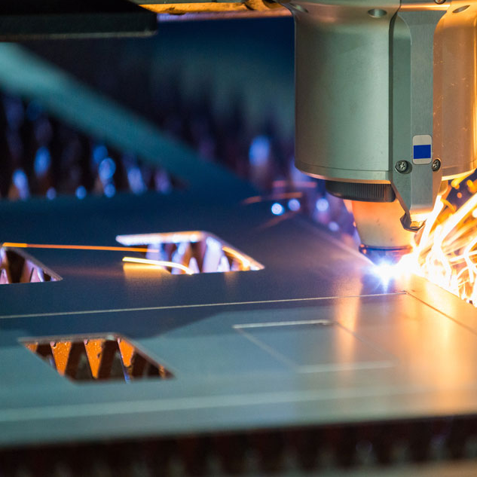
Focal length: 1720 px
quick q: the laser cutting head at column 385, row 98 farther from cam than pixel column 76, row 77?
no

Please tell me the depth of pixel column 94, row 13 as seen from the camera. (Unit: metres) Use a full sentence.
From where the picture was taken, pixel column 94, row 13 is about 0.9 meters away.

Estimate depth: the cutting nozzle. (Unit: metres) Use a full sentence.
The distance between the lens and the cutting nozzle is 1.0 meters.

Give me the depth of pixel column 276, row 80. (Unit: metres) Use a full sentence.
The z-distance from the camera to pixel column 276, row 80 is 1.4 meters.

